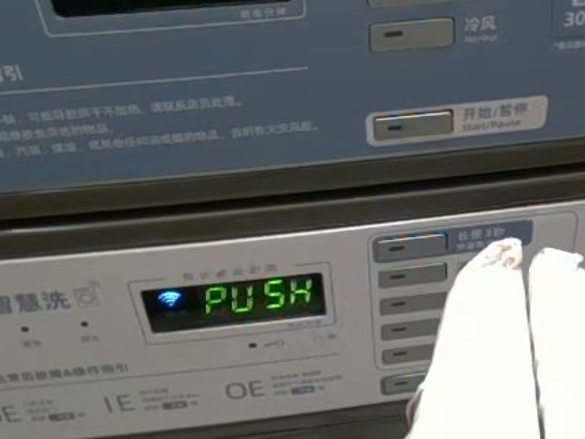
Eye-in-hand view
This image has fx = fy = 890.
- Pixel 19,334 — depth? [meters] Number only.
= 0.375
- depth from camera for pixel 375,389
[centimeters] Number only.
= 40.6
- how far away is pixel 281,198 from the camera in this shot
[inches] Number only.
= 13.3
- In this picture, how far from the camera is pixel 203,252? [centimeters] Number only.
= 35.0
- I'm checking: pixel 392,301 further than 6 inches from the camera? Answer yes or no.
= Yes.
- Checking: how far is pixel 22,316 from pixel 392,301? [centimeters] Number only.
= 14.5
